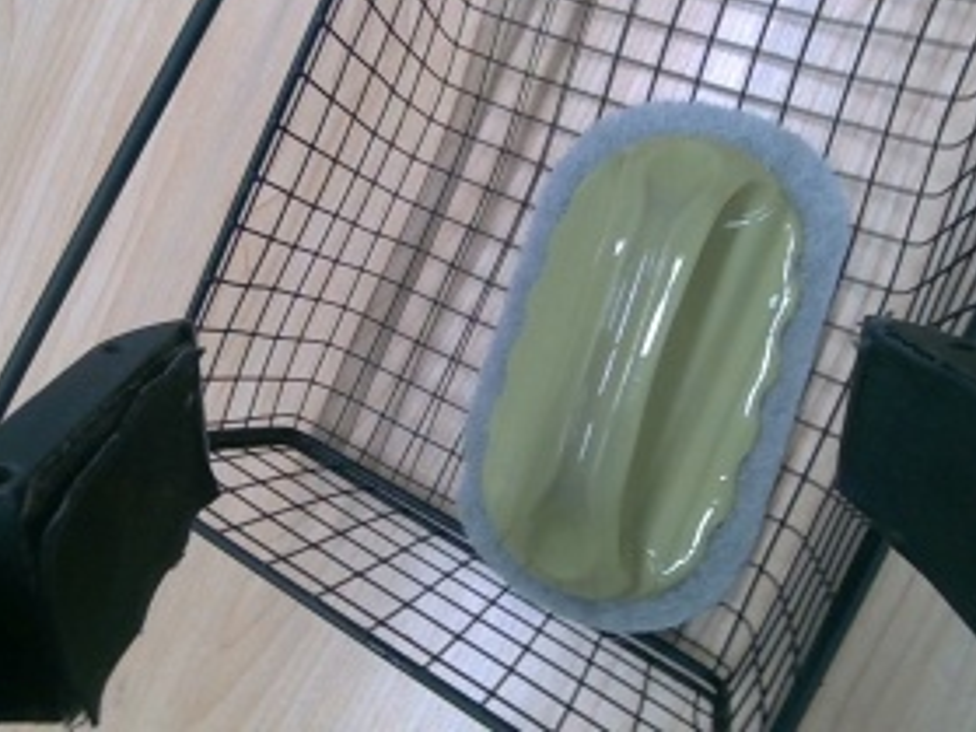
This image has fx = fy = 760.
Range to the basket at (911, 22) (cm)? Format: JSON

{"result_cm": 19.9}

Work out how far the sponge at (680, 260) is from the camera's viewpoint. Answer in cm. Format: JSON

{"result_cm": 16.9}

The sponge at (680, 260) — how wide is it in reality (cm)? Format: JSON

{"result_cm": 7.5}

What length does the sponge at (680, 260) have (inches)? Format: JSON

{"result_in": 5.2}

